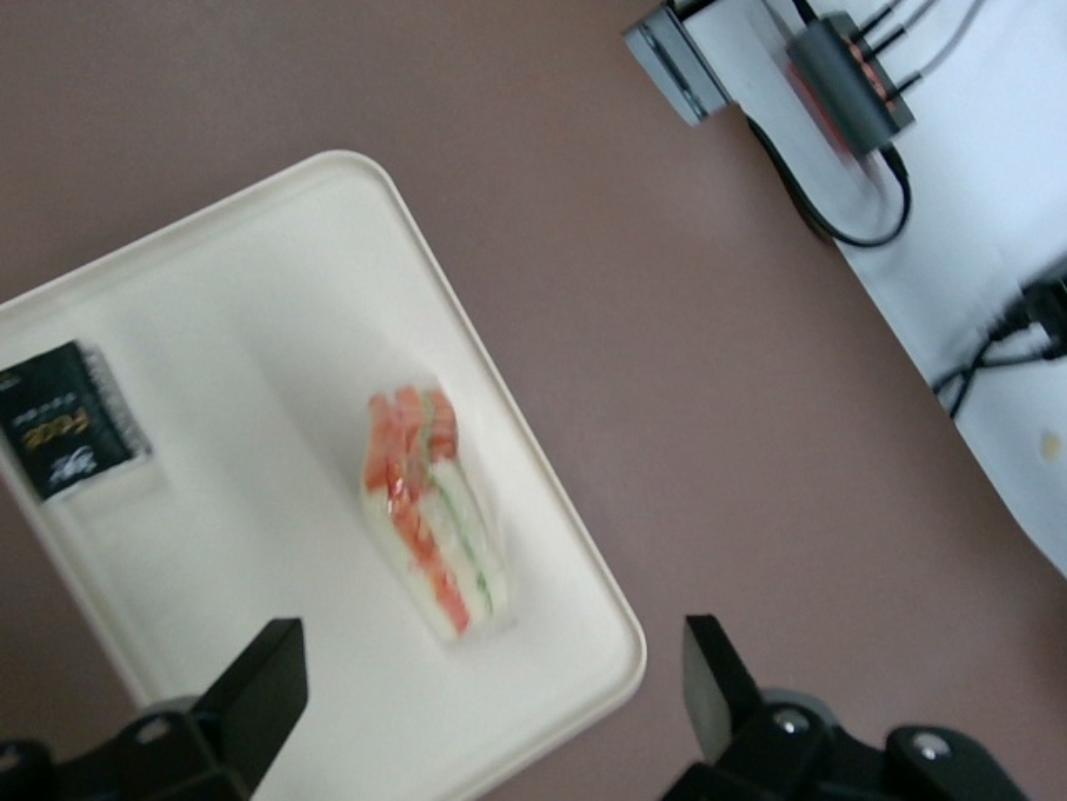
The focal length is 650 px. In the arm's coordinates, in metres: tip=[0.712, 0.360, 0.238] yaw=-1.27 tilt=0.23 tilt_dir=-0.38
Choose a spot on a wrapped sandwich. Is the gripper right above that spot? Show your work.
Wrapped sandwich: at (432, 508)
Going straight down, the gripper lands at: (472, 511)
Gap right in the picture ≈ -0.023 m
Gap up in the picture ≈ 0.005 m
Picture right, in the arm's axes = (cos(yaw), sin(yaw)) = (cos(-1.27), sin(-1.27)) = (0.296, -0.955)
Picture up, in the arm's axes = (-sin(yaw), cos(yaw)) = (0.955, 0.296)
Move = gap right × picture right + gap up × picture up = -0.023 × (0.296, -0.955) + 0.005 × (0.955, 0.296) = (-0.002, 0.023) m
Goal = tip + move = (0.712, 0.360) + (-0.002, 0.023) = (0.710, 0.383) m
Distance to move = √((-0.002)² + 0.023²) = 0.023 m
Lined up (within 0.02 m)? 0.023 ≥ 0.02, so no
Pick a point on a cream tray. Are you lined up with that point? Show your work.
Cream tray: at (250, 382)
Going straight down, the gripper lands at: (472, 511)
Gap right in the picture ≈ -0.130 m
Gap up in the picture ≈ 0.078 m
Picture right, in the arm's axes = (cos(yaw), sin(yaw)) = (cos(-1.27), sin(-1.27)) = (0.296, -0.955)
Picture up, in the arm's axes = (-sin(yaw), cos(yaw)) = (0.955, 0.296)
Move = gap right × picture right + gap up × picture up = -0.130 × (0.296, -0.955) + 0.078 × (0.955, 0.296) = (0.036, 0.147) m
Goal = tip + move = (0.712, 0.360) + (0.036, 0.147) = (0.748, 0.507) m
Distance to move = √(0.036² + 0.147²) = 0.151 m
Lined up (within 0.02 m)? 0.151 ≥ 0.02, so no
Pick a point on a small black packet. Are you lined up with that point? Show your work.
Small black packet: at (67, 421)
Going straight down, the gripper lands at: (472, 511)
Gap right in the picture ≈ -0.218 m
Gap up in the picture ≈ 0.057 m
Picture right, in the arm's axes = (cos(yaw), sin(yaw)) = (cos(-1.27), sin(-1.27)) = (0.296, -0.955)
Picture up, in the arm's axes = (-sin(yaw), cos(yaw)) = (0.955, 0.296)
Move = gap right × picture right + gap up × picture up = -0.218 × (0.296, -0.955) + 0.057 × (0.955, 0.296) = (-0.010, 0.225) m
Goal = tip + move = (0.712, 0.360) + (-0.010, 0.225) = (0.702, 0.585) m
Distance to move = √((-0.010)² + 0.225²) = 0.225 m
Lined up (within 0.02 m)? 0.225 ≥ 0.02, so no
